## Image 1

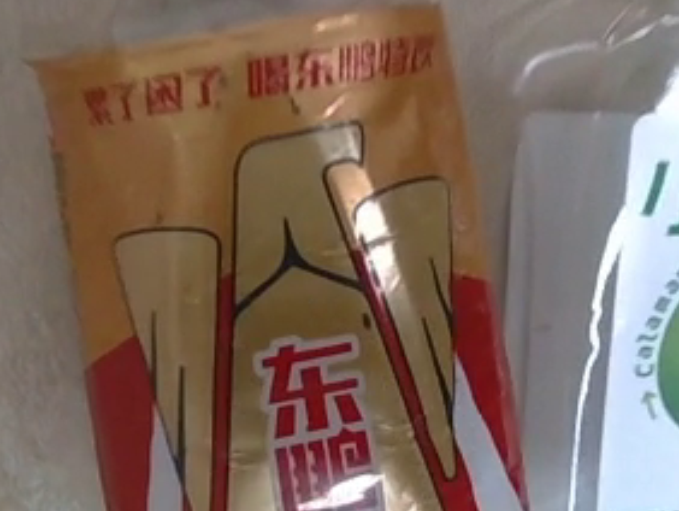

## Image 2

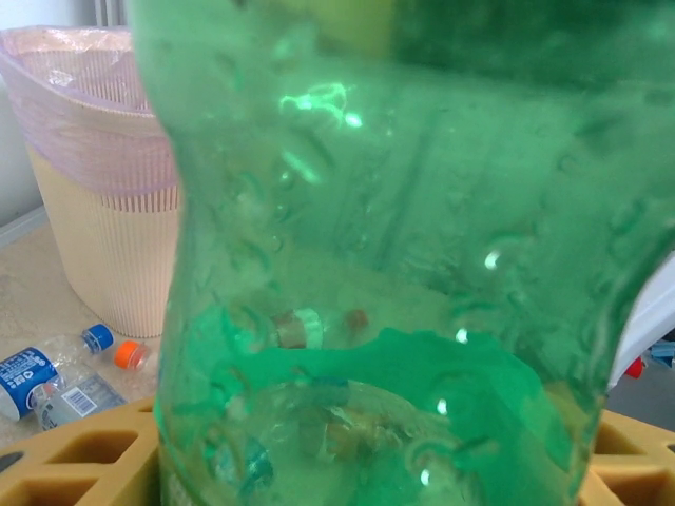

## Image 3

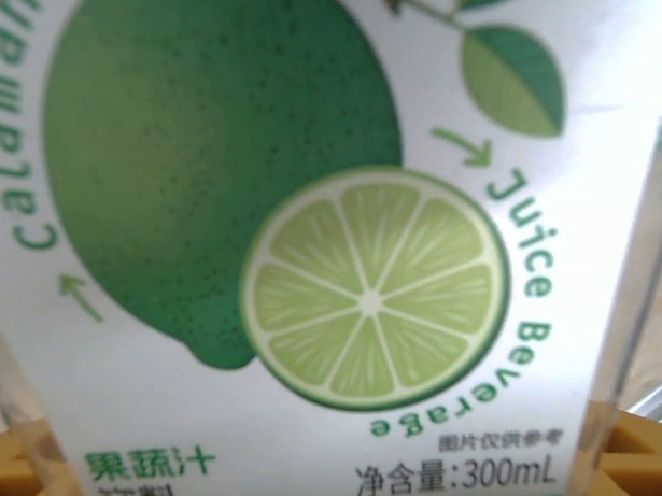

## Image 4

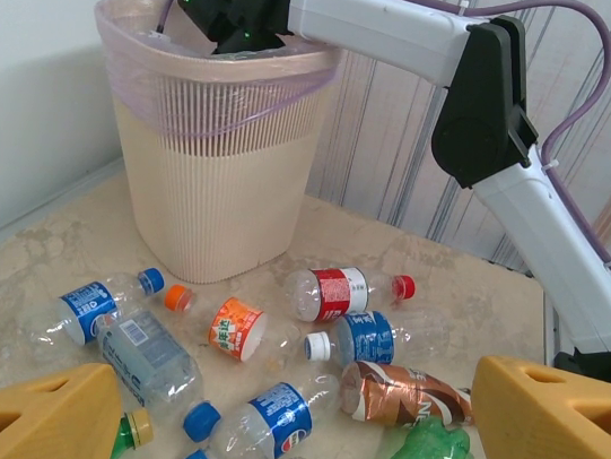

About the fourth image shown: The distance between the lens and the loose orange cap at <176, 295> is fifty centimetres.
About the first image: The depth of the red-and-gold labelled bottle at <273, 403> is twelve centimetres.
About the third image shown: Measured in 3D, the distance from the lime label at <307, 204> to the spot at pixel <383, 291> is one centimetre.
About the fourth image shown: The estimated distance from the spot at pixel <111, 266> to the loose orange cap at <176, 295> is fourteen centimetres.
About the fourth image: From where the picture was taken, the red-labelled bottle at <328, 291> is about fifty-one centimetres away.
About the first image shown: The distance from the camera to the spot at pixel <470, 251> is thirteen centimetres.
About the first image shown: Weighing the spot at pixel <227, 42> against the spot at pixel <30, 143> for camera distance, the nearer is the spot at pixel <227, 42>.
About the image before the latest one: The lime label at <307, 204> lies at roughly four centimetres from the camera.
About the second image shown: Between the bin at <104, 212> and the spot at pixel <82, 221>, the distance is four centimetres.
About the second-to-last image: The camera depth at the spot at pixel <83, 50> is three centimetres.
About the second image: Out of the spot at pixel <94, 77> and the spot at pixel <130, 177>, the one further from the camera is the spot at pixel <94, 77>.
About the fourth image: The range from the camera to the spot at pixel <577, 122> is sixty-three centimetres.
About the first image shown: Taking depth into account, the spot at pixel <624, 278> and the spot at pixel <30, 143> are ten centimetres apart.
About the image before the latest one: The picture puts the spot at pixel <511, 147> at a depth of four centimetres.
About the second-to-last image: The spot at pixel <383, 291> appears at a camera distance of four centimetres.
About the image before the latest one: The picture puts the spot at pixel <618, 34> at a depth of three centimetres.
